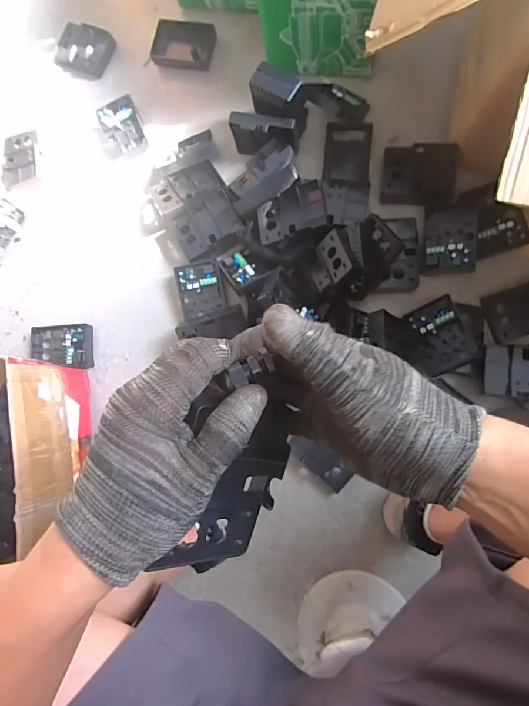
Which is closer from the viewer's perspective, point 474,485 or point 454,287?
point 474,485

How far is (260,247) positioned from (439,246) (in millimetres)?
318

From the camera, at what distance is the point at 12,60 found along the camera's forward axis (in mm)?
850

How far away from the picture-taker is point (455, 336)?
25.64 inches

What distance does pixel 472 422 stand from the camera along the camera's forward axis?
202 millimetres

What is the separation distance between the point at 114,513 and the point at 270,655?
36.8cm

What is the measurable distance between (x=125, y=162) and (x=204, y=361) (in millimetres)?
757

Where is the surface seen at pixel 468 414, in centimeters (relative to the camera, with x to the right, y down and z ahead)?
(10.8, 3.3, 20.8)

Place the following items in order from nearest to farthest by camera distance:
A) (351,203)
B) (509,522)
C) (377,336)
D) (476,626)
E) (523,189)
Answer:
(509,522) → (476,626) → (523,189) → (377,336) → (351,203)

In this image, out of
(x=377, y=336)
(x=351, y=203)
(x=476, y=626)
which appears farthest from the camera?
(x=351, y=203)

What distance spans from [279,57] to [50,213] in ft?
1.80

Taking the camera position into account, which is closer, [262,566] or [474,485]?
[474,485]

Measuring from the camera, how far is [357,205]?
699 millimetres

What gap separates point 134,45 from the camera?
2.687 ft

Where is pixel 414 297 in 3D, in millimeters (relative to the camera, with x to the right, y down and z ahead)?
(275, -102, 718)

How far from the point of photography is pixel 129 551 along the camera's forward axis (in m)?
0.20

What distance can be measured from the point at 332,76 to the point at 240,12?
234 mm

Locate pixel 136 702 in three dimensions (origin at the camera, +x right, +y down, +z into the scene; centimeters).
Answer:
(-10.3, 27.9, 31.2)

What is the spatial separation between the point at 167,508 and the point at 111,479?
0.105ft

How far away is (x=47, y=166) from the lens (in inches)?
32.30

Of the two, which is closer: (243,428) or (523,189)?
(243,428)

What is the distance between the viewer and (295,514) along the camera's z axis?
70.6 centimetres

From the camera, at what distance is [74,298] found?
0.82 metres
